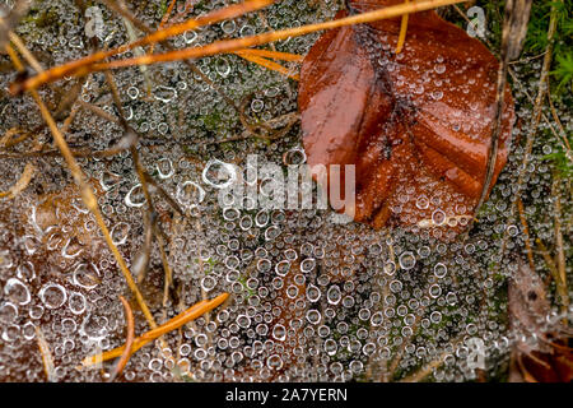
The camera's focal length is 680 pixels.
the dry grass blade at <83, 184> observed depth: 118 millimeters
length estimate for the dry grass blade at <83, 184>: 59 millimeters
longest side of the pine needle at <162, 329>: 32 millimeters
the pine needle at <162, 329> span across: 2 millimeters
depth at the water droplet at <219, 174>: 138 millimeters
